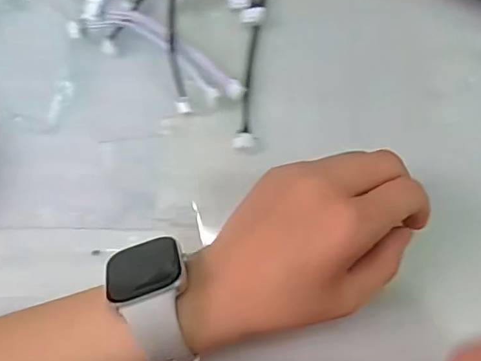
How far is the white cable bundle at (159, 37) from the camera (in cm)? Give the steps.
Edges: (87, 6), (243, 92)
True span ≈ 11.4 cm
Apparent span = sqrt((243 - 87)^2 + (92 - 6)^2) = 178 px
Focal length ≈ 490 px
Depth = focal length * true span / apparent span = 490 * 11.4 / 178 = 31.4 cm
